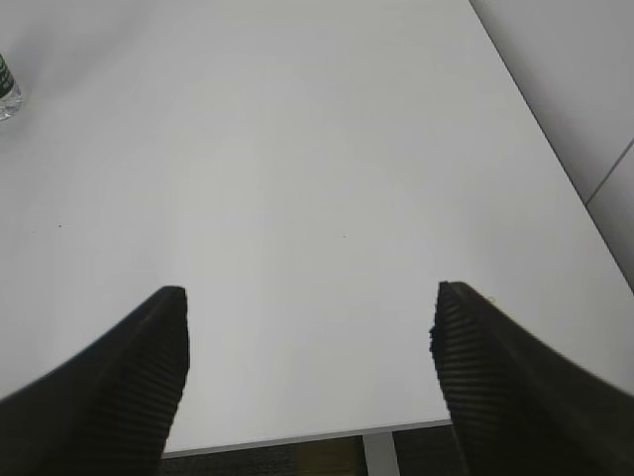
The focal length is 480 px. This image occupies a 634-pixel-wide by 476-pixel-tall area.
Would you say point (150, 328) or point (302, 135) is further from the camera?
point (302, 135)

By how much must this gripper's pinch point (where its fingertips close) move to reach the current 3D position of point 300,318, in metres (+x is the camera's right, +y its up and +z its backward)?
(-0.013, -0.052, -0.256)

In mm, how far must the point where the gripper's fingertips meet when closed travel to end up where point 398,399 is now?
250

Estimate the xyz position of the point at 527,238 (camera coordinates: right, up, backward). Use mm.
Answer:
(179, -16, -422)

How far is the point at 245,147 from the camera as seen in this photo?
0.484 metres

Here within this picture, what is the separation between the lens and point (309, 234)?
1.392ft

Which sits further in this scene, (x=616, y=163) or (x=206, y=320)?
(x=616, y=163)

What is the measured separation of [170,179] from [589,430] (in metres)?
0.434

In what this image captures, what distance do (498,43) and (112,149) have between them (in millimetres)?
474

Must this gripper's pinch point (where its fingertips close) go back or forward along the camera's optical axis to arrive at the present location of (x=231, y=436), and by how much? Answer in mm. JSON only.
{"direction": "forward", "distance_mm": 205}

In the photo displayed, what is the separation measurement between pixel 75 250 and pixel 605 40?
1.602 ft

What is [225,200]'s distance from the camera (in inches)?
17.47

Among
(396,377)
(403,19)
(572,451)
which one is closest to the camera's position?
(572,451)

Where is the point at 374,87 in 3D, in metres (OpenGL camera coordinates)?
(0.062, 0.147, -0.545)

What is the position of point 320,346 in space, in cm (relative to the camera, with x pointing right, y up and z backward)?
(0.1, -9.5, -36.4)

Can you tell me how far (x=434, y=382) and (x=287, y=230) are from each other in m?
0.171

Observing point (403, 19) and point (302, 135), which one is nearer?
point (302, 135)

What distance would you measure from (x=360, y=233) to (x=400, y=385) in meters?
0.133

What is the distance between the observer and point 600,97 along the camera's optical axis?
1.450 ft

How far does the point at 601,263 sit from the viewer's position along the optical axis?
0.406 m

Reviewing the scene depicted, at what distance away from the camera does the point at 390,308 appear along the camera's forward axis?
1.256 ft

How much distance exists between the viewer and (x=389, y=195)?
45.1cm

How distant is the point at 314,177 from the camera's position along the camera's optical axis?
46.4cm

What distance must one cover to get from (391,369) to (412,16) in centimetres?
46.9

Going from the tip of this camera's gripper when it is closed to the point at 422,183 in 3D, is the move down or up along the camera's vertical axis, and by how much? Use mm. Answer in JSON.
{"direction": "up", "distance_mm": 59}

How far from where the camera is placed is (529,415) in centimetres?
7.5

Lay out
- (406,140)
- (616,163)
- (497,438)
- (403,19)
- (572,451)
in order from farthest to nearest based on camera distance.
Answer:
(403,19), (406,140), (616,163), (497,438), (572,451)
